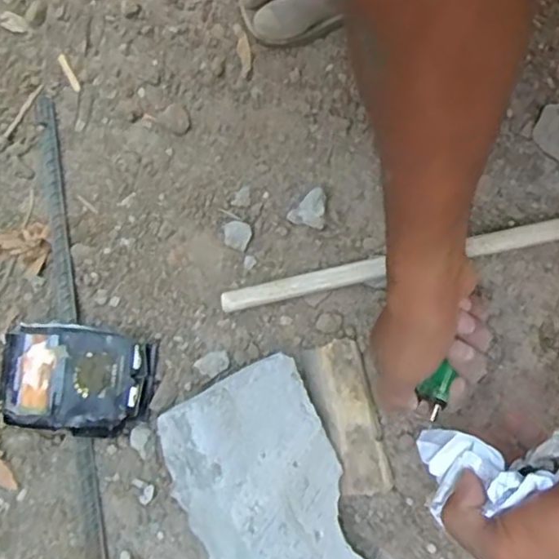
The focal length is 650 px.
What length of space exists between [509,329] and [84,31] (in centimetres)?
45.8

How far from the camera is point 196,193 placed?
550 mm

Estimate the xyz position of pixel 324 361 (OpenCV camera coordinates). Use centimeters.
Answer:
(3.5, 6.4, 51.0)

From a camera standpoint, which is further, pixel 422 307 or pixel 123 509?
pixel 123 509

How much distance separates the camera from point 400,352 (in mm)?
425

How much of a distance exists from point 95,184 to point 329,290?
8.75 inches

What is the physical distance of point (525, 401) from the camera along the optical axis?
1.674ft

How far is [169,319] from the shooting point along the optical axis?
531mm

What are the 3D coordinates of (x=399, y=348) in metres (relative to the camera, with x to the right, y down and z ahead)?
(0.079, 0.045, 0.425)

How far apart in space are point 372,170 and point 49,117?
0.939 feet

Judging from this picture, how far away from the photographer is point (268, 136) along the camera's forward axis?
56.0cm

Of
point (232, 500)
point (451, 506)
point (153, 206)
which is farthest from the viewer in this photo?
point (153, 206)

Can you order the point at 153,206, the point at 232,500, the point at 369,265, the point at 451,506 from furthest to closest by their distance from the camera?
the point at 153,206, the point at 369,265, the point at 232,500, the point at 451,506

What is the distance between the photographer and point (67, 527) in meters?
0.501

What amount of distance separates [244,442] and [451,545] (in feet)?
0.610

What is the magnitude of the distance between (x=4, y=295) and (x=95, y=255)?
81 mm

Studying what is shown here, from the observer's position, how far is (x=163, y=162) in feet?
1.844

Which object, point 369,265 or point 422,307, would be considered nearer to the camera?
point 422,307

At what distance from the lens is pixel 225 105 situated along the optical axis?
567 mm

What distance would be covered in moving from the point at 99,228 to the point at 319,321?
20.2 cm

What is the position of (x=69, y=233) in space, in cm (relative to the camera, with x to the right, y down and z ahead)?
(-17.6, -3.9, 54.7)

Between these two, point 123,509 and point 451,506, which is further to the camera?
point 123,509

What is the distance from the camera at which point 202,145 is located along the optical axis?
0.565 metres
